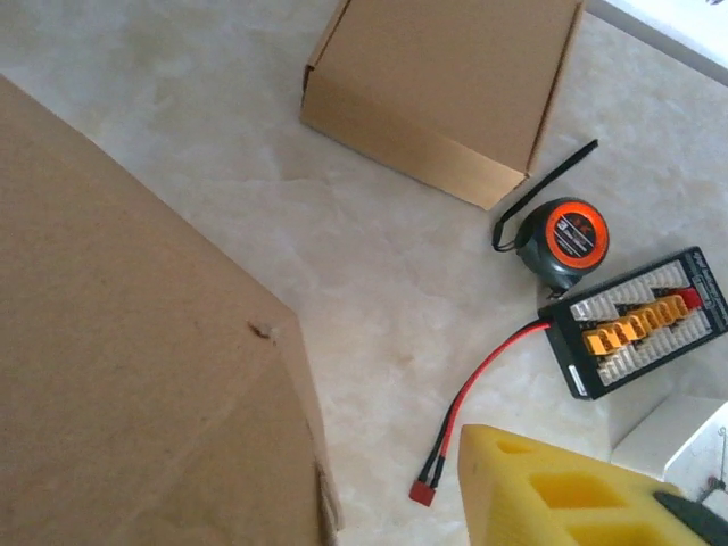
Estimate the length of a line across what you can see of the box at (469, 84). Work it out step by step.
Real size ≈ 15.3 cm
Edge pixels: (321, 38), (550, 110)
Size in the image = √((550 - 321)² + (110 - 38)²) = 240 px
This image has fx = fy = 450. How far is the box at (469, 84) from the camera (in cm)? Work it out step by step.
Distance from the camera = focal length · real size / size in the image = 450 · 15.3 / 240 = 28.7 cm
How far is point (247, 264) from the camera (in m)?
0.28
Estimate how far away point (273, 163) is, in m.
0.30
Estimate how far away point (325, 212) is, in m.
0.30
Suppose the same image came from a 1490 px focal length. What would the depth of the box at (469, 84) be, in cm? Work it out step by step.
Distance from the camera = focal length · real size / size in the image = 1490 · 15.3 / 240 = 95.0 cm
